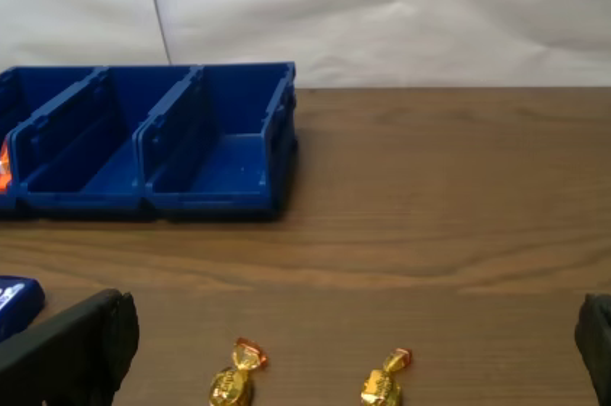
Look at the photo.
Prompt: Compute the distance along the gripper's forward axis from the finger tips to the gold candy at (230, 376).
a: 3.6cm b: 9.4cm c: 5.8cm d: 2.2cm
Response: b

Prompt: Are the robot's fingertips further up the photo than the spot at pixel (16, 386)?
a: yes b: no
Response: a

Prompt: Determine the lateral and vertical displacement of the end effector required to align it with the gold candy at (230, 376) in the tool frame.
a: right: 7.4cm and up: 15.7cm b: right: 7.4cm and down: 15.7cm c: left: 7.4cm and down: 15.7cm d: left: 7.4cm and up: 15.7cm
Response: c

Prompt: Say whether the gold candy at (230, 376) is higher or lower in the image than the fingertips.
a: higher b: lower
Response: b

